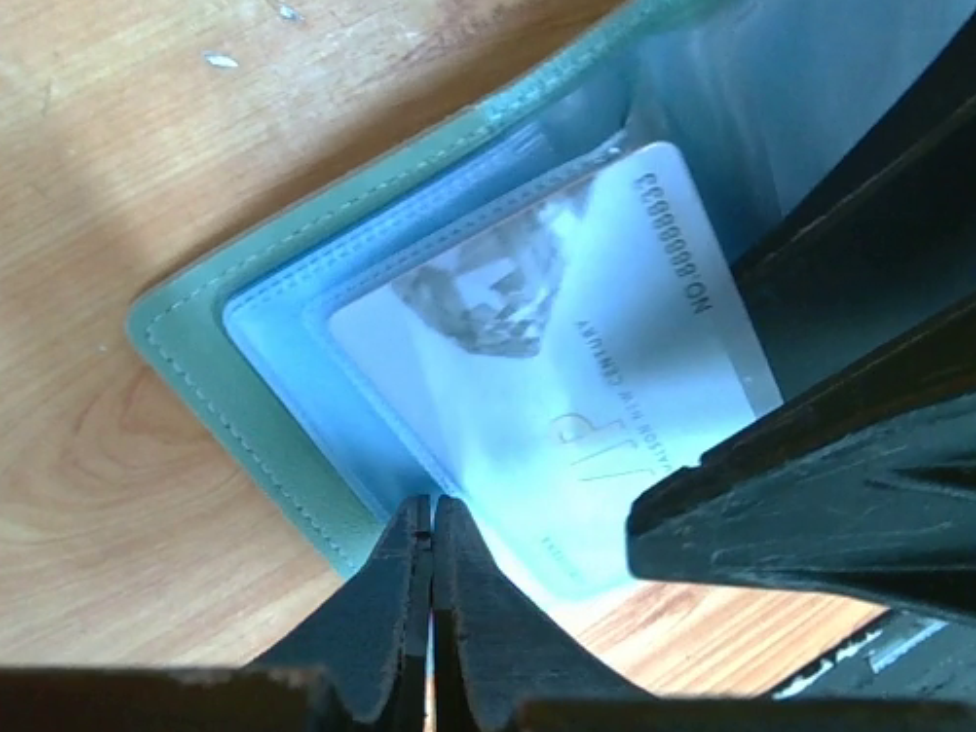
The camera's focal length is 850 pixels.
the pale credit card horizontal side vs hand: right
